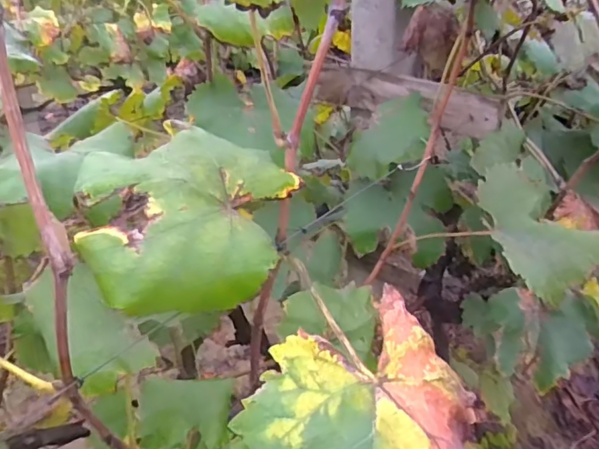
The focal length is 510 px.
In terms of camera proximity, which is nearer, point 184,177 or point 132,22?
point 184,177

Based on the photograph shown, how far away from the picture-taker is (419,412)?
352 mm

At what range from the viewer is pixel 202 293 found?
413 mm

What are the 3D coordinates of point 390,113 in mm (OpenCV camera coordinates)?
(140, -171, 777)

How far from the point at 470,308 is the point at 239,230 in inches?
21.84

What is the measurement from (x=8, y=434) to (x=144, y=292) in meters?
0.533

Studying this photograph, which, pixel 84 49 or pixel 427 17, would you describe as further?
pixel 84 49

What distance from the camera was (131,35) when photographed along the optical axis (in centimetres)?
193.6

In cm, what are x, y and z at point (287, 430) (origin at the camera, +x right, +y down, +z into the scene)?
(-0.7, 12.7, 32.8)

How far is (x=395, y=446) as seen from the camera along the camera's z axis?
0.334 meters

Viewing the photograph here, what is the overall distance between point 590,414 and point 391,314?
1.405m

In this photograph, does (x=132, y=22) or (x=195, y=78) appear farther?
(x=132, y=22)

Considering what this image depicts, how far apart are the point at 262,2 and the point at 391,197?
0.488m

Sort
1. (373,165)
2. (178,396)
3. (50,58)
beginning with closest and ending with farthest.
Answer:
(178,396) → (373,165) → (50,58)

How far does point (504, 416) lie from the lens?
3.665ft

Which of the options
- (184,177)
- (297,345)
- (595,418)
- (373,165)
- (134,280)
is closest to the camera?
(297,345)

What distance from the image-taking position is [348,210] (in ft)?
2.775

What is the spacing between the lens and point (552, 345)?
2.525 ft

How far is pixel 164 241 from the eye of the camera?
0.409m

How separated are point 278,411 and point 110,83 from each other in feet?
6.378

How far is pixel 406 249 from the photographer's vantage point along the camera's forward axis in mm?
796

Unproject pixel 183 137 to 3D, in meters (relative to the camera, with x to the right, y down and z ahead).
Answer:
(-0.104, -0.079, 0.459)

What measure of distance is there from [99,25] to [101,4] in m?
0.156
